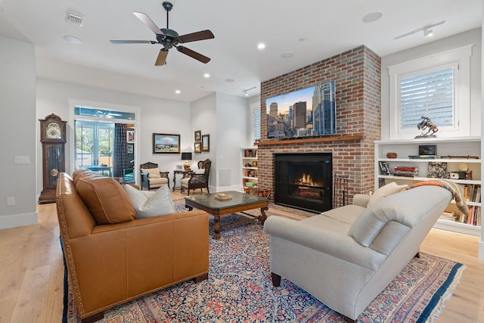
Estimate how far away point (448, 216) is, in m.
3.392
